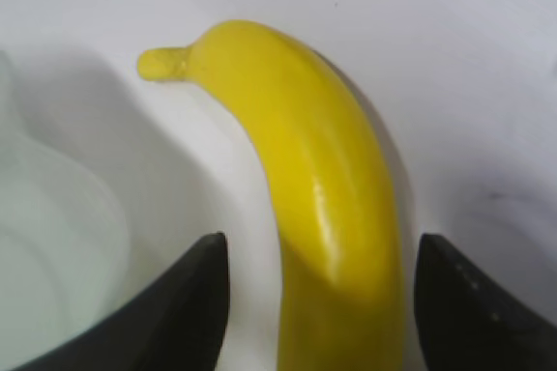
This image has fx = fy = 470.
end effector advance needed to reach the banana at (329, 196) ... 9 millimeters
